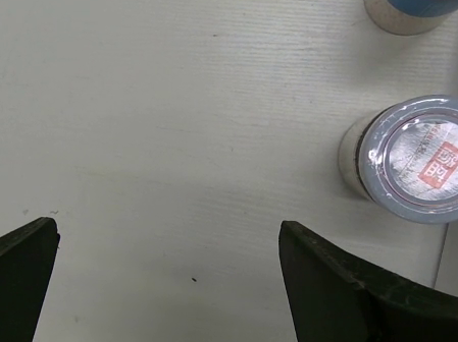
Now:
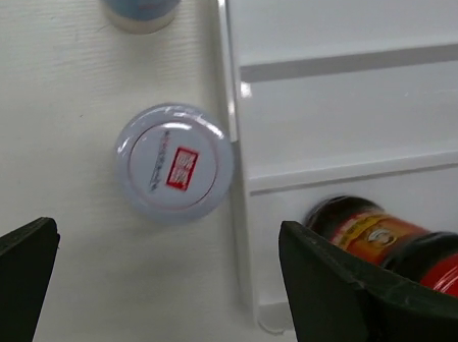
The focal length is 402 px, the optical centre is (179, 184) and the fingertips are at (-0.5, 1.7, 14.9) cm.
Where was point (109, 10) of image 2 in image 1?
[382, 1]
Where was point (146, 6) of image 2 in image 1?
out of view
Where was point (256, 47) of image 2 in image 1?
out of view
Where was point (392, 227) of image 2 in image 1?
out of view
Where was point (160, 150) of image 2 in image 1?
[423, 140]
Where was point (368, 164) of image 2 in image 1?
out of view
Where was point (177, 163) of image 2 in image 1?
[438, 158]
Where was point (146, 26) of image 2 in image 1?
[412, 25]
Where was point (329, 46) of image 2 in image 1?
out of view
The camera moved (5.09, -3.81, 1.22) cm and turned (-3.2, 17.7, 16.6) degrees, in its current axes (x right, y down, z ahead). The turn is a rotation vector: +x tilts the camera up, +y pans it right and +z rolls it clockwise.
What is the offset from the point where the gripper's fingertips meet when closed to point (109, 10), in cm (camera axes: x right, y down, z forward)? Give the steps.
In image 1: (382, 1)
Lens distortion: small
Corrected for the turn = (382, 1) rotated by (3.2, -17.7, -16.6) degrees = (190, -42)
Parallax in x = 190 - 109 = 81 px
Pixels from centre = 190 - 179 = 11 px
Depth = (focal length * move right - pixels from centre * move ahead) / parallax = (402 * 5.09 - 11 * 1.22) / 81 = (2046.18 - 13.42) / 81 = 2032.76 / 81 = 25.1 cm
Right of the camera = (x - centre x) * depth / focal length = (109 - 179) * 25.1 / 402 = -4.4 cm
Down from the camera = (y - centre y) * depth / focal length = (10 - 184) * 25.1 / 402 = -10.9 cm
Offset = (right, down, depth) - fingertips = (-4.4, -10.9, 25.1) - (-0.5, 1.7, 14.9) = (-3.9, -12.6, 10.2) cm
Between the fingers? no
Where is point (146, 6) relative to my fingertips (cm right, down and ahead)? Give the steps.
In image 1: out of view, so can't triangulate
Depth by eye ~ 20.8 cm
Right of the camera = (x - centre x) * depth / focal length = (146 - 179) * 20.8 / 402 = -1.7 cm
Down from the camera = (y - centre y) * depth / focal length = (6 - 184) * 20.8 / 402 = -9.2 cm
Offset = (right, down, depth) - fingertips = (-1.7, -9.2, 20.8) - (-0.5, 1.7, 14.9) = (-1.2, -10.9, 5.9) cm
Between the fingers? no
